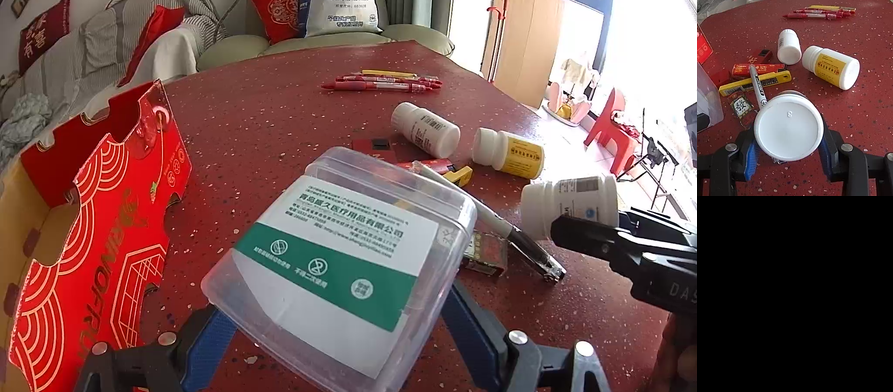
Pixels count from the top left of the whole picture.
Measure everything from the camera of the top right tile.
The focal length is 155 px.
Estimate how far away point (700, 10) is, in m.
1.629
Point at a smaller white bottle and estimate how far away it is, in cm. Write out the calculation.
Pixel: (788, 47)
Edge pixels: (777, 46), (800, 46)
Size in the image = 800 - 777 = 23 px
Real size ≈ 3.0 cm
Depth = focal length * real size / size in the image = 155 * 3.0 / 23 = 20.2 cm
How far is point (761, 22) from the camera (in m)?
0.372
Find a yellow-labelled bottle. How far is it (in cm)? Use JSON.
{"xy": [832, 67], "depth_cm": 15.3}
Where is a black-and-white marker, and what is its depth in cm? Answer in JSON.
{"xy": [758, 87], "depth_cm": 17.4}
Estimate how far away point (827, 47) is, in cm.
22.7
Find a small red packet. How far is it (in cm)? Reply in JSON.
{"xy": [741, 108], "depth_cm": 17.2}
